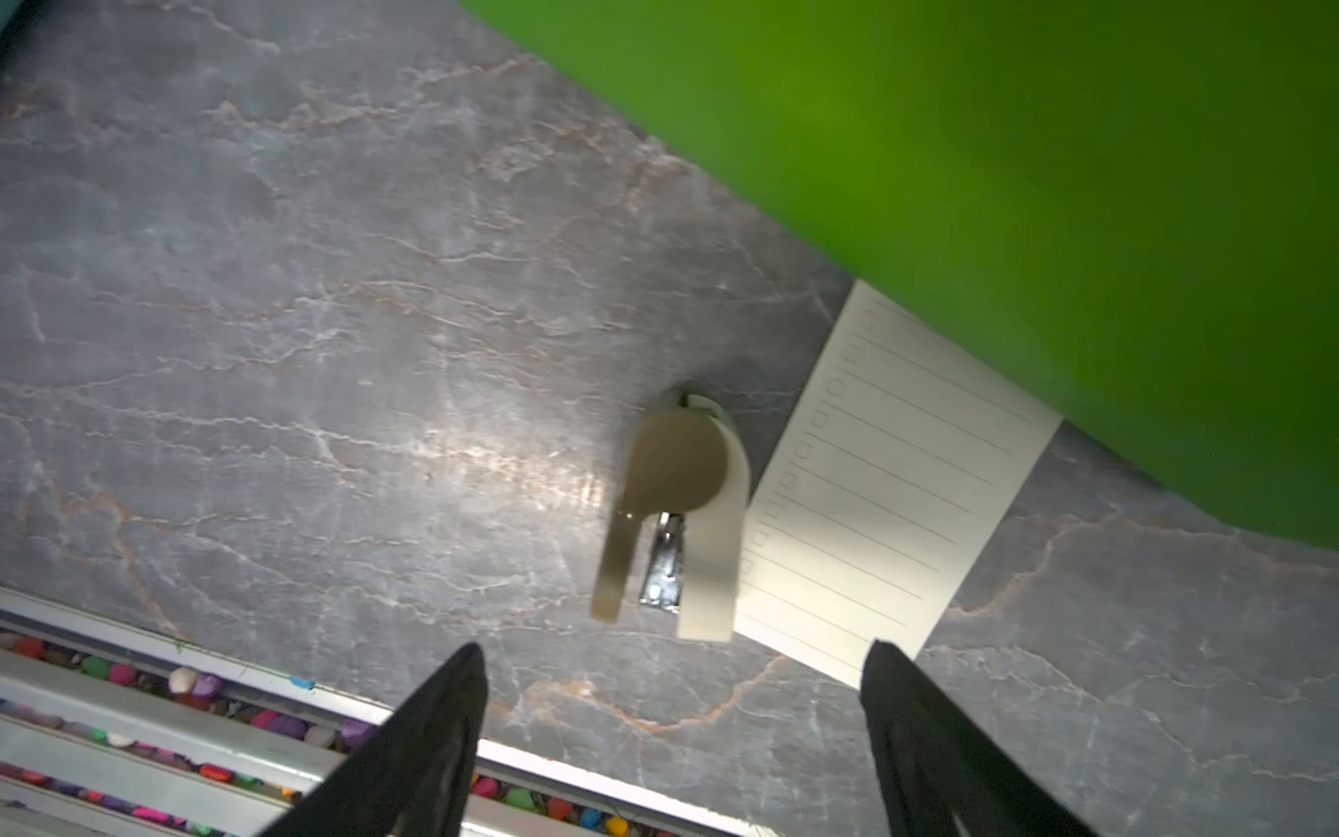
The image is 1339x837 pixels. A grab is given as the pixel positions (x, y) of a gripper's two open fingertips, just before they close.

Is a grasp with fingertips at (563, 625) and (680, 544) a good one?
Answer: No

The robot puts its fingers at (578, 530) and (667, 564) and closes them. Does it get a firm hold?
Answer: Yes

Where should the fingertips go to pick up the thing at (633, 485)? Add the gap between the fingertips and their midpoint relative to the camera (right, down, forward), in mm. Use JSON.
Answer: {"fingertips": [[540, 567], [792, 417]], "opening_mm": 90, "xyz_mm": [-4, 25, 142]}

